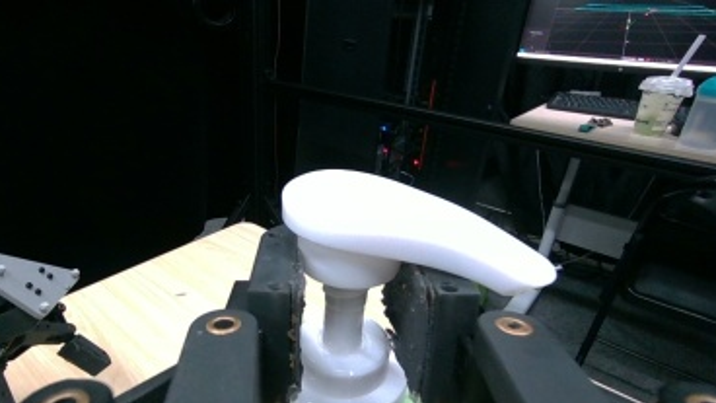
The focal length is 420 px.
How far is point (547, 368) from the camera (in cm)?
6.0
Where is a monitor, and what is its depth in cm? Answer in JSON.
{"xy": [631, 36], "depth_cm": 124.3}
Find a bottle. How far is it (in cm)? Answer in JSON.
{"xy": [699, 137], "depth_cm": 96.1}
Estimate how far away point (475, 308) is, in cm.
7.7
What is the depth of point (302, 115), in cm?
170.4
